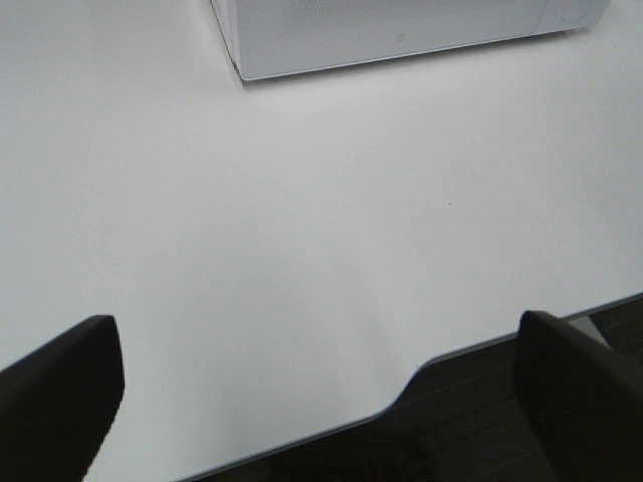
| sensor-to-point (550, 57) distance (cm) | 41.3 |
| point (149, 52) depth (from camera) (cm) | 39.4 |
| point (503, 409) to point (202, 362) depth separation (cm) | 82.0 |
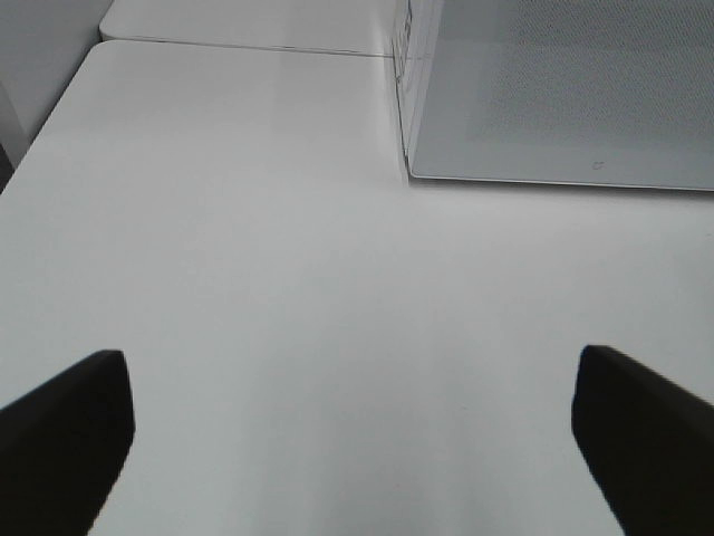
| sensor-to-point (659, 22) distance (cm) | 38.0 |
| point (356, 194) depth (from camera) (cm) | 47.4 |
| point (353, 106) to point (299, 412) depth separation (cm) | 22.7 |
